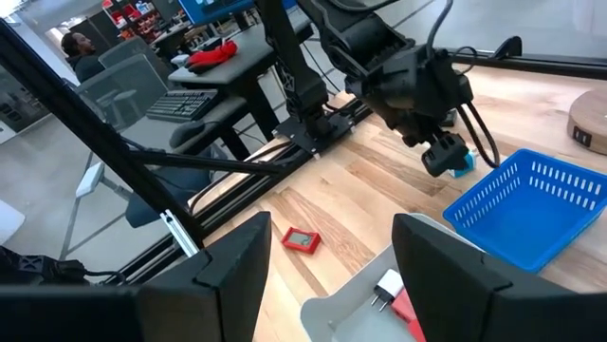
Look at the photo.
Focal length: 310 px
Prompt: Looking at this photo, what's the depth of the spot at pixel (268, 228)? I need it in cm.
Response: approx. 9.9cm

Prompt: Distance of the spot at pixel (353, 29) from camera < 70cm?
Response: yes

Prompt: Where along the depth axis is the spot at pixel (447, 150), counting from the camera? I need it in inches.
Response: approx. 15.3in

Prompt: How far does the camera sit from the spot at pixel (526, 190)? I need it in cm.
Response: approx. 42.4cm

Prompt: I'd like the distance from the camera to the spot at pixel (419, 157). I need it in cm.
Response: approx. 56.8cm

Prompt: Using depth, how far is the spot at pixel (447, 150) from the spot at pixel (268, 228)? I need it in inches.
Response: approx. 13.8in

